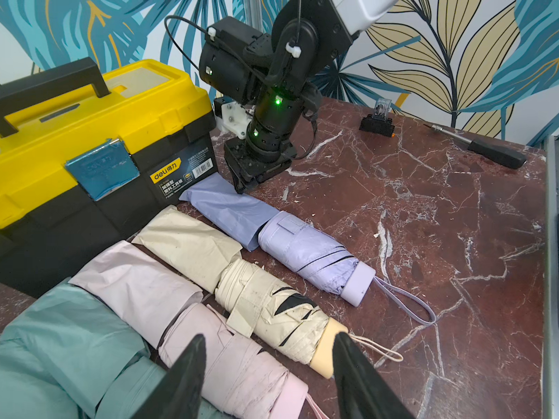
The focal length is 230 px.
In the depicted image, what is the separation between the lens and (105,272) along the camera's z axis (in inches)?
12.31

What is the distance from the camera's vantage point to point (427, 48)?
0.518m

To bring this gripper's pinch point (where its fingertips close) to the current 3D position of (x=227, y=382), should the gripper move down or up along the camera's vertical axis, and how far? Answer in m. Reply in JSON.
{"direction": "down", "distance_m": 0.107}

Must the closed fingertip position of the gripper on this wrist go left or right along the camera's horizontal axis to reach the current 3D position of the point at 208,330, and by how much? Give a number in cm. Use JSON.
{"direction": "left", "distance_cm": 7.4}

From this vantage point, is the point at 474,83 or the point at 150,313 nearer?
the point at 150,313

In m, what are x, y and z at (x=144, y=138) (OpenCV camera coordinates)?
(-0.185, -0.091, 0.311)

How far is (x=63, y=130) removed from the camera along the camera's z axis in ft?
0.851

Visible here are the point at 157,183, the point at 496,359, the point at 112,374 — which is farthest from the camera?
the point at 157,183

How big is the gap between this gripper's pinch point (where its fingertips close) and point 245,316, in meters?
0.187

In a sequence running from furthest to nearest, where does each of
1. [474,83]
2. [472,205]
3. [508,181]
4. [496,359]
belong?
[474,83] > [508,181] > [472,205] > [496,359]

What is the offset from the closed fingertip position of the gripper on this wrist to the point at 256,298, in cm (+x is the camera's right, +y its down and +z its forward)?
(-2.3, 4.6, 17.6)

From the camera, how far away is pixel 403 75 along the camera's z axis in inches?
22.61

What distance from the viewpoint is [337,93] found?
2.272 feet

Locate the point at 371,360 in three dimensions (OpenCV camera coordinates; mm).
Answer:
(102, 158, 269)

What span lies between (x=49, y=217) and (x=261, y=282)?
265mm

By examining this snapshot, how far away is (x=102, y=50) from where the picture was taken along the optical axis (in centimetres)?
43.5

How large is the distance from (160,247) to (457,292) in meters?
0.414

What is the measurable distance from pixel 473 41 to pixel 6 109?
29.42 inches

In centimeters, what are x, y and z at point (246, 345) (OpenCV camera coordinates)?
(-3.6, 13.6, 25.0)

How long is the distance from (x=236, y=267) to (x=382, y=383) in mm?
247

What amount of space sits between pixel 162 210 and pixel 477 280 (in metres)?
0.473

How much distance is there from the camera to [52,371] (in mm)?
245

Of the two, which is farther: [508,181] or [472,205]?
[508,181]

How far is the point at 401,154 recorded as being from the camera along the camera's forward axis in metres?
0.490

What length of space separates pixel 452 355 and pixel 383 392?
0.280 meters

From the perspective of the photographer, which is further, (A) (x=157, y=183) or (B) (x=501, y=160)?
(B) (x=501, y=160)

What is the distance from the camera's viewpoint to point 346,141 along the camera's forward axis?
1.731 ft
